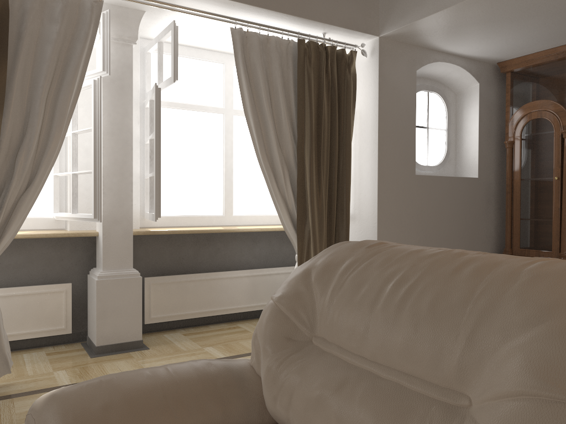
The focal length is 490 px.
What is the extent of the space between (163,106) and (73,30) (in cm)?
115

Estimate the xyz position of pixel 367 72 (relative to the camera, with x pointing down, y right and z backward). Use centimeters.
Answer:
(-111, 67, -391)

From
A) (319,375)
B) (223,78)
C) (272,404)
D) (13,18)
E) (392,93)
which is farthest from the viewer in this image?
(223,78)

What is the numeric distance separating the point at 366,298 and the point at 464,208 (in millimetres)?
3555

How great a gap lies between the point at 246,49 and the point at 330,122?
835mm

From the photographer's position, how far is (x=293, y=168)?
143 inches

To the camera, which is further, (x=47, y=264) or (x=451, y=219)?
(x=451, y=219)

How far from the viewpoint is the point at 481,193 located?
4483 mm

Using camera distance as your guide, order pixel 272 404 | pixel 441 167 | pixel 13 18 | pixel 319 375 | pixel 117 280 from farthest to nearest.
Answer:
pixel 441 167, pixel 117 280, pixel 13 18, pixel 272 404, pixel 319 375

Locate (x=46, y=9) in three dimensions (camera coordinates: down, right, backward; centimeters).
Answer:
(-114, -133, -276)

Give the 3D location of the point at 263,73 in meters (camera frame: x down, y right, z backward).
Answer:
(-0.97, -0.14, -3.44)

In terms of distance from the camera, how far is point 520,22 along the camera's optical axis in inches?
137

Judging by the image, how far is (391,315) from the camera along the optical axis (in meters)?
1.02

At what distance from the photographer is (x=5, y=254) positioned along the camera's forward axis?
10.8ft

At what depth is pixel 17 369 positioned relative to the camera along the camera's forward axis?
294 cm

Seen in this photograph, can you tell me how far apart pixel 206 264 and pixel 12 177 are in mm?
1736

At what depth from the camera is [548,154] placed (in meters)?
4.13

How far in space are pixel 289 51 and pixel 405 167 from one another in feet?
4.30

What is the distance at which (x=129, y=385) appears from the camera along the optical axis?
119cm

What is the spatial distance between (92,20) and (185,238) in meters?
1.75

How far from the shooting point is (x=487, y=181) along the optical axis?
14.8ft

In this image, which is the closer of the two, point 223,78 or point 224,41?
point 224,41
